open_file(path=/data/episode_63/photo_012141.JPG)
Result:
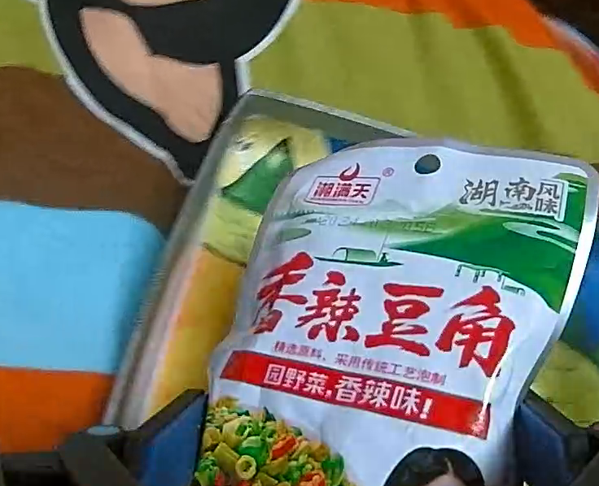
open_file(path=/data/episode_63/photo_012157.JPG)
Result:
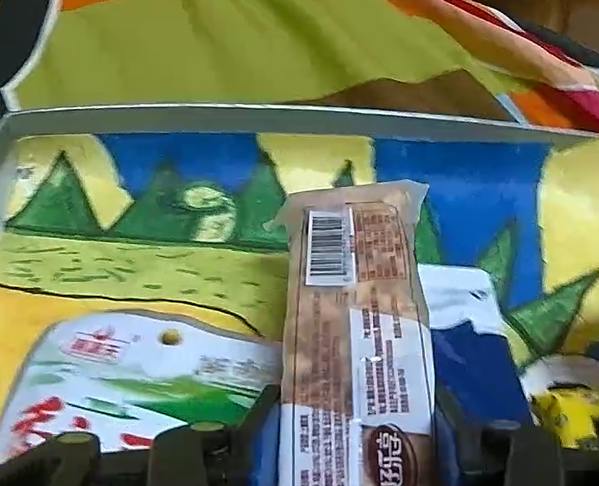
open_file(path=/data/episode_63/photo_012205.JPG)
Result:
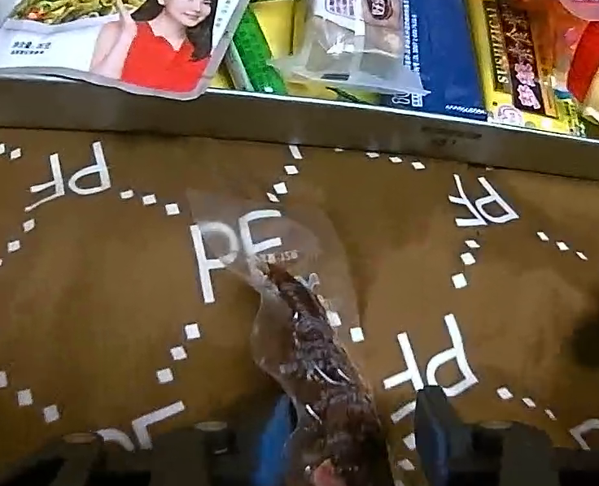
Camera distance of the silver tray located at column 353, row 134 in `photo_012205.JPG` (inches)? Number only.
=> 9
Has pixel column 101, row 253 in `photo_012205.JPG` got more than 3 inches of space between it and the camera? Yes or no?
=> yes
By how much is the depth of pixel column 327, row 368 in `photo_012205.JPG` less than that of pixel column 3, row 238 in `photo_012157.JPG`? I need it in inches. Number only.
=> 4
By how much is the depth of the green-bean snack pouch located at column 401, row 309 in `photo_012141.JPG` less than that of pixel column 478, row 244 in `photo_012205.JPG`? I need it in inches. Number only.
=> 3
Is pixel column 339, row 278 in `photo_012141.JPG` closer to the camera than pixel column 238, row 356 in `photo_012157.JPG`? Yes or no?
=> yes
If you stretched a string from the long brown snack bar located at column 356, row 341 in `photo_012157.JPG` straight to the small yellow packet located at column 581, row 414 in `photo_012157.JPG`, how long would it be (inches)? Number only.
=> 4
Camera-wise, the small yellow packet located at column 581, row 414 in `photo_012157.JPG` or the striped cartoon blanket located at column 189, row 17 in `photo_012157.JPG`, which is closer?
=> small yellow packet
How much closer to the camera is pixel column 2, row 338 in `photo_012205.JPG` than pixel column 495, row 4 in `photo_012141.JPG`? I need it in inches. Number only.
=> 8
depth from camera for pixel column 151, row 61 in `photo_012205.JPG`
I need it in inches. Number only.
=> 8
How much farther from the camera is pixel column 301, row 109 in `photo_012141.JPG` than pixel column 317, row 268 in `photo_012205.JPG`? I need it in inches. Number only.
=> 4
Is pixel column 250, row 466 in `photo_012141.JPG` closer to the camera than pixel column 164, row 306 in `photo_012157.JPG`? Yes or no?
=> yes
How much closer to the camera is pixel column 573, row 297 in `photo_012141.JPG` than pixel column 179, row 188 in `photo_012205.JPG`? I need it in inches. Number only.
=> 3
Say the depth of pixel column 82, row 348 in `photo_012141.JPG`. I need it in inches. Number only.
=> 8
